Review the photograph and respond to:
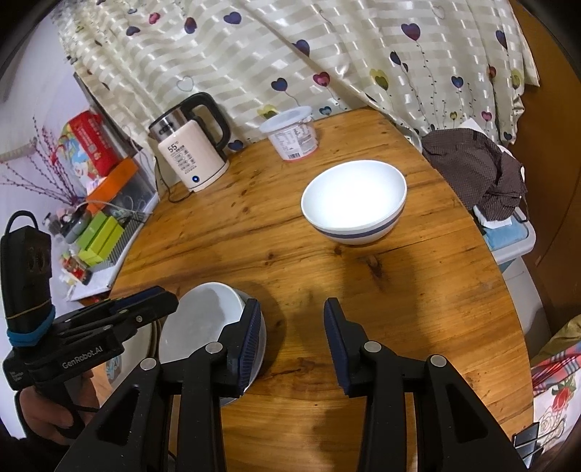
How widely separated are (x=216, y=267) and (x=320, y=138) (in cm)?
36.9

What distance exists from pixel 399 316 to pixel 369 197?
0.456 ft

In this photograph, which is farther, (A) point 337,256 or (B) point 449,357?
(A) point 337,256

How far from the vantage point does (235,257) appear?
32.4cm

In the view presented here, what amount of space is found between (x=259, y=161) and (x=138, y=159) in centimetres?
60.8

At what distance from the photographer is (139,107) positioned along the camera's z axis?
50.6 centimetres

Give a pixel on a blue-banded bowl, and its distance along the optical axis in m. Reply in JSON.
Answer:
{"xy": [354, 201], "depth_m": 0.256}

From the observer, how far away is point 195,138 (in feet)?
1.594

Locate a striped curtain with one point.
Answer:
(326, 55)

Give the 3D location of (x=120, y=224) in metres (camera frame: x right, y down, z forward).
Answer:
(-0.616, -0.079, 0.635)

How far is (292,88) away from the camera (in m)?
0.543

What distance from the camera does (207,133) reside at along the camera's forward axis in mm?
517

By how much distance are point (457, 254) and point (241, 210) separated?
349 mm

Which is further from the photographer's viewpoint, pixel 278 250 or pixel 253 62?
pixel 253 62

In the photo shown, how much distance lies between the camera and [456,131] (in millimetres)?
465

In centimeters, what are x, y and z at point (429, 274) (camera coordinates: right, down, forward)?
(13.7, 2.8, 18.9)

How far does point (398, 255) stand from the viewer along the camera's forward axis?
8.56 inches

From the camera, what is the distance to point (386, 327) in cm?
17.7

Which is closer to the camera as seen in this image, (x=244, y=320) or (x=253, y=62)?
(x=244, y=320)
